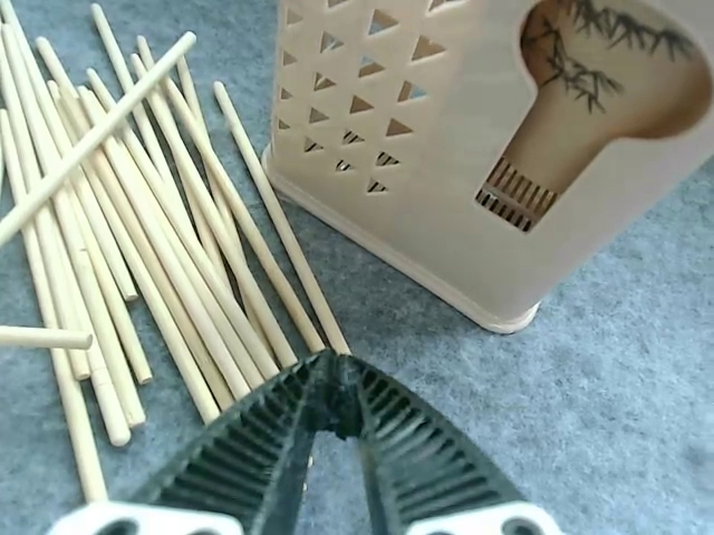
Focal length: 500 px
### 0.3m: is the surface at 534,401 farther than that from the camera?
No

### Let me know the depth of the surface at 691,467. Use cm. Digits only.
20.6

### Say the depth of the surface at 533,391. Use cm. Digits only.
20.7

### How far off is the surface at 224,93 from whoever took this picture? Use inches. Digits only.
9.8

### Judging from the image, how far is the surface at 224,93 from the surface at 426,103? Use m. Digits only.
0.132

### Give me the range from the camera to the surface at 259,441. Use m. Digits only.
0.094

